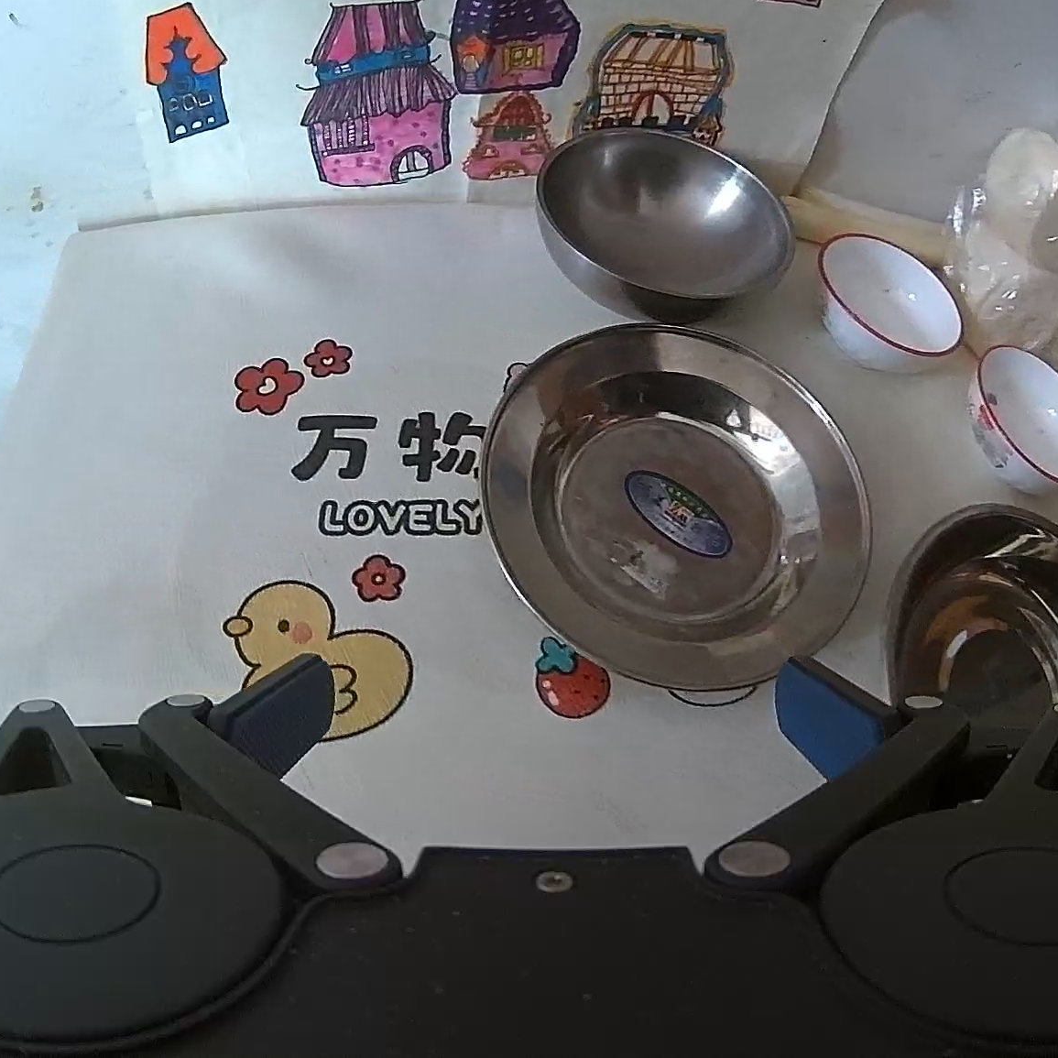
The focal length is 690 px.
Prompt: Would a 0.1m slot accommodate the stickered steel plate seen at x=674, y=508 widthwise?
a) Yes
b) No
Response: b) No

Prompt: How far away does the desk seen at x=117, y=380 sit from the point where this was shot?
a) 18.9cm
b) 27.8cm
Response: b) 27.8cm

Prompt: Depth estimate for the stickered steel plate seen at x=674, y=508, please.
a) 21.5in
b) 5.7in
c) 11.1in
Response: c) 11.1in

